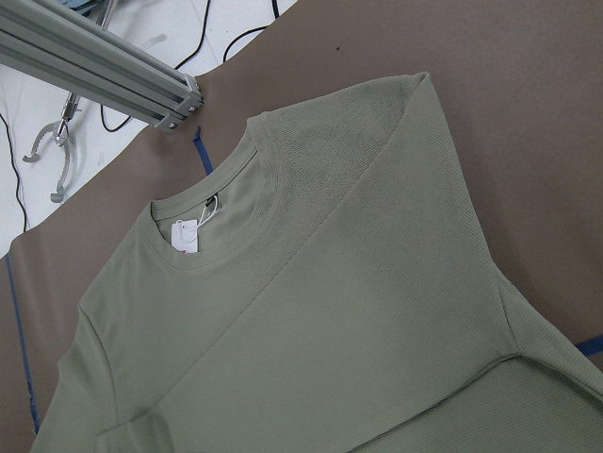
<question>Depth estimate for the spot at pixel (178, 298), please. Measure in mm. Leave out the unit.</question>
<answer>485</answer>
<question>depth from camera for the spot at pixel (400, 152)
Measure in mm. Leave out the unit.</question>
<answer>377</answer>
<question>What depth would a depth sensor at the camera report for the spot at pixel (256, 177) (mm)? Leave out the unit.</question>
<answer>452</answer>
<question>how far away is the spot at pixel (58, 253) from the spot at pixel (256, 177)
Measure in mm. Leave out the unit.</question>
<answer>340</answer>
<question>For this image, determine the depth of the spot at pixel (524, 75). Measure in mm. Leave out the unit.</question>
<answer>339</answer>
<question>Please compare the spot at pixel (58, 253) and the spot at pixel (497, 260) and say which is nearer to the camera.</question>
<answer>spot at pixel (497, 260)</answer>
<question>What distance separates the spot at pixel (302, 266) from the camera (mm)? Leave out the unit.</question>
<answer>411</answer>
